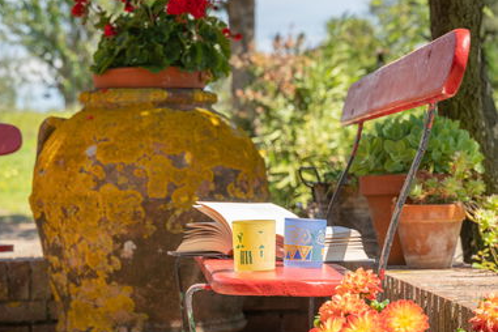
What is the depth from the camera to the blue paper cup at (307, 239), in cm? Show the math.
Opposite edges: (305, 218), (305, 267)
True size across the view ≈ 12.8 cm
Size in pixels = 267 - 218 = 49 px
Focal length ≈ 1020 px
Depth = focal length * true size / size in pixels = 1020 * 12.8 / 49 = 266.4 cm
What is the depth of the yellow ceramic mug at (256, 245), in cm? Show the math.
Opposite edges: (253, 219), (253, 272)
True size across the view ≈ 13.2 cm
Size in pixels = 272 - 219 = 53 px
Depth = focal length * true size / size in pixels = 1020 * 13.2 / 53 = 254.0 cm
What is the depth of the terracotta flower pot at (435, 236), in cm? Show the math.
Opposite edges: (398, 233), (460, 233)
True size across the view ≈ 21.4 cm
Size in pixels = 460 - 398 = 62 px
Depth = focal length * true size / size in pixels = 1020 * 21.4 / 62 = 352.1 cm
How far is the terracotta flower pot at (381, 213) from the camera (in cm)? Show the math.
Opposite edges: (389, 174), (389, 265)
True size across the view ≈ 33.4 cm
Size in pixels = 265 - 174 = 91 px
Depth = focal length * true size / size in pixels = 1020 * 33.4 / 91 = 374.4 cm
